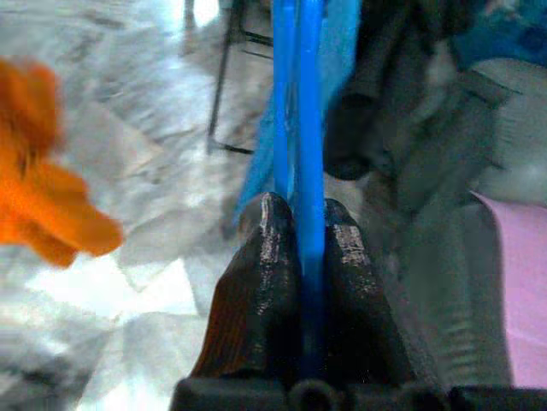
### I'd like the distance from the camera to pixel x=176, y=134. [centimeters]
111.0 cm

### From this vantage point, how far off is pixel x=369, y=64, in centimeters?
39.6 cm

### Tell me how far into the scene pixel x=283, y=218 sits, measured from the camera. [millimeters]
75 mm

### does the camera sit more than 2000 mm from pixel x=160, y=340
no

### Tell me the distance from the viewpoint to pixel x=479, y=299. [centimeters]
54.0 cm

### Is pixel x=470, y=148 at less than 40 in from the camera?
yes

